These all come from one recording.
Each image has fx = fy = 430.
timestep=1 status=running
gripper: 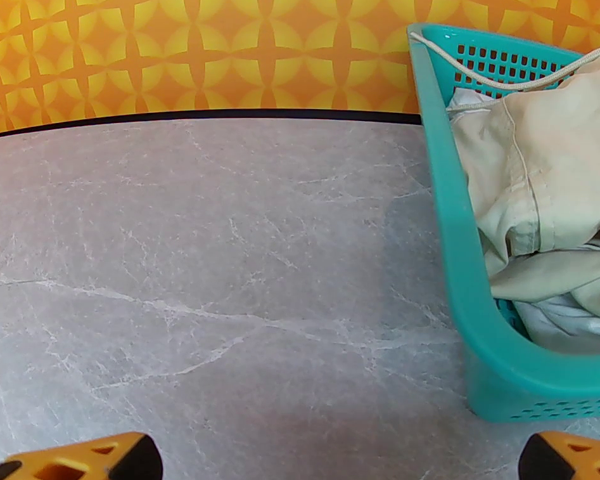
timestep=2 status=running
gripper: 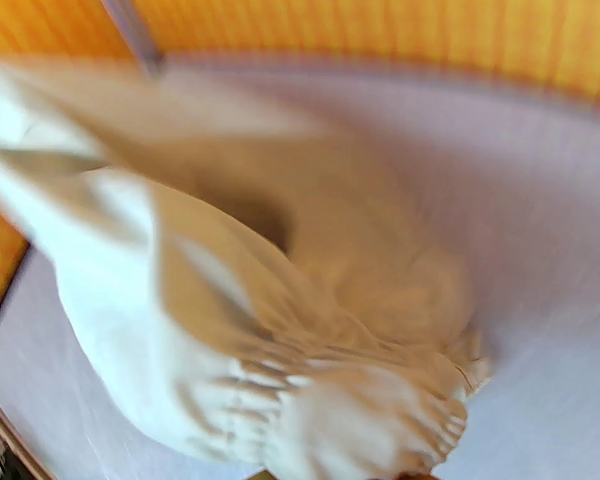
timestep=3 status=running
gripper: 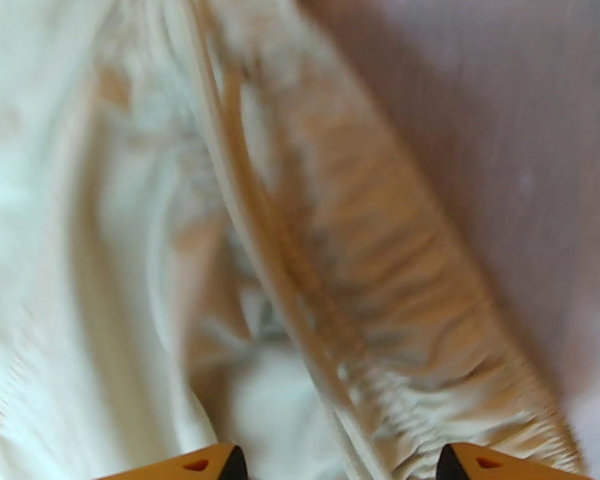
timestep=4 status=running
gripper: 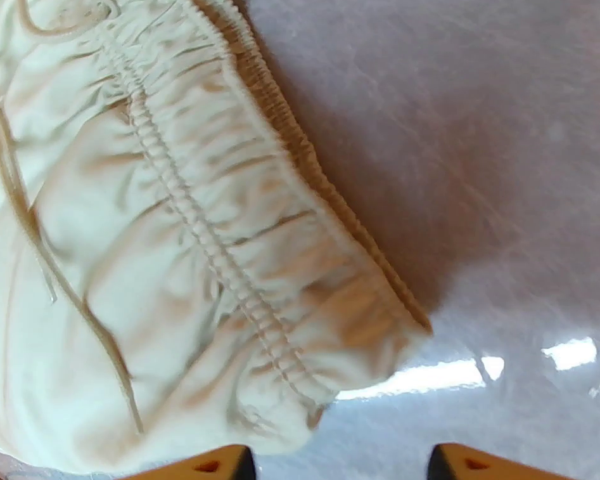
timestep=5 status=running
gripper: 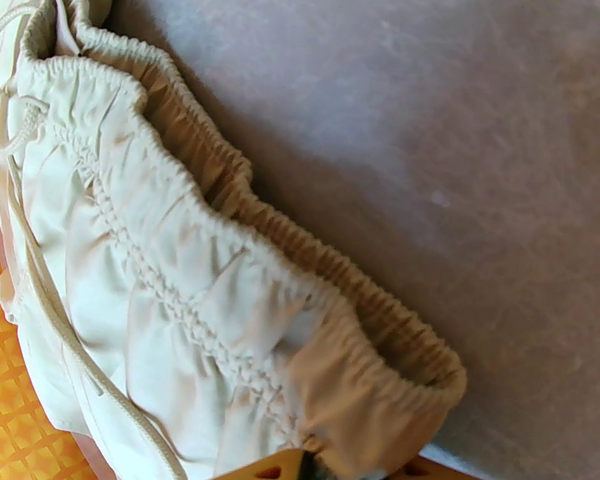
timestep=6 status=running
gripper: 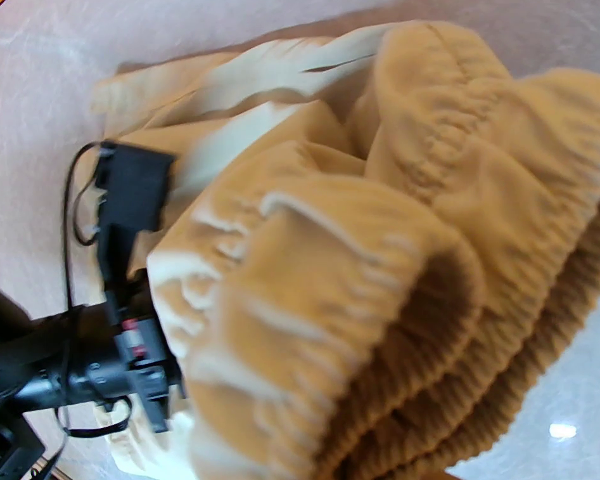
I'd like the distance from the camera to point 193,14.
28.0 cm.

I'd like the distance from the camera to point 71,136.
34.7 cm.

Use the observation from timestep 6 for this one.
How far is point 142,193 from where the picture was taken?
20.0 cm.

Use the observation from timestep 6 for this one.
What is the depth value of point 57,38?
35.9 cm.

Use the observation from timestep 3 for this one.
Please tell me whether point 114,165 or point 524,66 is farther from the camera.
Point 114,165.

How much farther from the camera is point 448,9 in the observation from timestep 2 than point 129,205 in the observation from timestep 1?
13.0 cm.

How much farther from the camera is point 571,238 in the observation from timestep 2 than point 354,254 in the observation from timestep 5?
29.3 cm.

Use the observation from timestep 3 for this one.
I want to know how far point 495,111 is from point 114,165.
13.5 cm.

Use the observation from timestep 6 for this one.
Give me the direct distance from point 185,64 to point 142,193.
12.8 cm.

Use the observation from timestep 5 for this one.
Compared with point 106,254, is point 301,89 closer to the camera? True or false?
True.

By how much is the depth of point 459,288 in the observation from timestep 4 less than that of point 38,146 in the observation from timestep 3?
4.3 cm.

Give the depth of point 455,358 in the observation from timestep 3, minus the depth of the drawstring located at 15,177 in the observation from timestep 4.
-5.9 cm.

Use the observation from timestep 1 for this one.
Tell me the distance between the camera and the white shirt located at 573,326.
18.2 cm.

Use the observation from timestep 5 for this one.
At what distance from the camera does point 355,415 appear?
7.1 cm.

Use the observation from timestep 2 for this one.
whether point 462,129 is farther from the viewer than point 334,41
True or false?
False.

